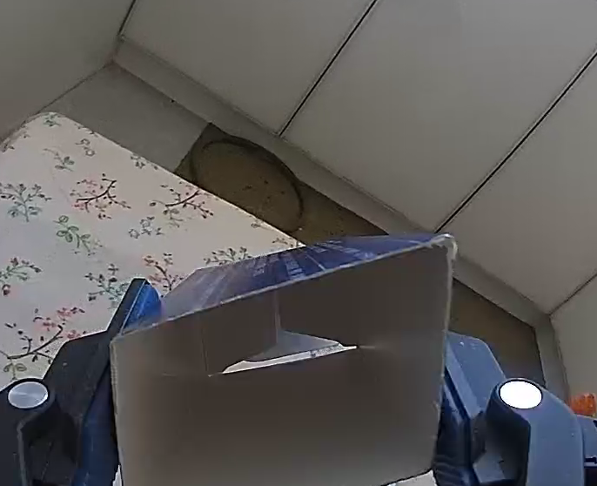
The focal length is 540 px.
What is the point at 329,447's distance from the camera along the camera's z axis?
0.083 meters

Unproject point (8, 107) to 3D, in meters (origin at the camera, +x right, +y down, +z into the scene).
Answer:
(-0.442, -0.193, 0.714)

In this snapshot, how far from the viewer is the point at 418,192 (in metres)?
1.096

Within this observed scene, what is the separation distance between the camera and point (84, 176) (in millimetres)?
464

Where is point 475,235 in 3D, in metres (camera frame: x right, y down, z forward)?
(0.387, -0.009, 1.136)

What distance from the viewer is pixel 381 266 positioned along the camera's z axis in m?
0.081

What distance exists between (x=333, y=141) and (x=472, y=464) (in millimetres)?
1014

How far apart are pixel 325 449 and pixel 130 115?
39.82 inches

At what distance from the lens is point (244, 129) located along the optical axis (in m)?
1.095

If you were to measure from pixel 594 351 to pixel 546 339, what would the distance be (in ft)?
0.659

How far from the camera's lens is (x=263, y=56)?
97.2 centimetres

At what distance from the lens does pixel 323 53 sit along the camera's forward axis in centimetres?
94.8

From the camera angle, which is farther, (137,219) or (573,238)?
(573,238)

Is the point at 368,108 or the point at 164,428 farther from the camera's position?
the point at 368,108

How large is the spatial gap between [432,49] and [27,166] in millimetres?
737

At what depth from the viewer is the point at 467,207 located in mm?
1096

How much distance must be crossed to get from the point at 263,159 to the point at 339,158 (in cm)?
16.7

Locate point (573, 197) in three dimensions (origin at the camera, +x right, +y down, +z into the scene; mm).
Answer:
(584, -79, 1037)

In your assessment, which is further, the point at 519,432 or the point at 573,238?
the point at 573,238

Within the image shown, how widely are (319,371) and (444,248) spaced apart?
2.7 centimetres

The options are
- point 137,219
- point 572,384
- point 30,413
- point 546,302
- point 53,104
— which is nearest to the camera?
point 30,413

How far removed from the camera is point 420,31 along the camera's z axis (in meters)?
0.891

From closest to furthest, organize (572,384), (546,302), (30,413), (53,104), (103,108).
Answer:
(30,413), (53,104), (103,108), (572,384), (546,302)
